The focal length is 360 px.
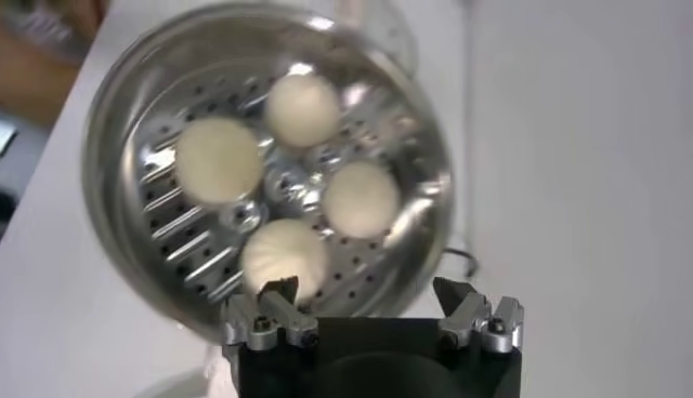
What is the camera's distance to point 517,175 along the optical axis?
0.552m

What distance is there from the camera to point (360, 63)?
362 millimetres

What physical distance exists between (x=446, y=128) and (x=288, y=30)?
0.370 meters

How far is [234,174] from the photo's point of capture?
11.75 inches

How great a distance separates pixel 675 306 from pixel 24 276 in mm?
729

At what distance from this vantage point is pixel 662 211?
17.16 inches

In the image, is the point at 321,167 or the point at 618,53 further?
the point at 618,53

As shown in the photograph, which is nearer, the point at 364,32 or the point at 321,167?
the point at 321,167

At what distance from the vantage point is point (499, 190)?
0.578m

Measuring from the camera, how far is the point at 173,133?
317 mm

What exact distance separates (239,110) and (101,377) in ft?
1.019

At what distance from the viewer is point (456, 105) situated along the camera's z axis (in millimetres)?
651

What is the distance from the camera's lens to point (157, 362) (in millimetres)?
384

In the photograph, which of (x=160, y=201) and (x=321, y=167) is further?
(x=321, y=167)

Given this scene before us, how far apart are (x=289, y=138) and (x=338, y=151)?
0.054m

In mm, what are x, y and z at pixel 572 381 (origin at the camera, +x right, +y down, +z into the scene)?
(291, 237, 461)

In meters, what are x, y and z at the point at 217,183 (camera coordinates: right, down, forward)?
(-0.111, -0.014, 0.293)

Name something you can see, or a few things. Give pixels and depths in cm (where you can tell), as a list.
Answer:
- steamer (108, 130): 25.5 cm
- baozi (283, 251)
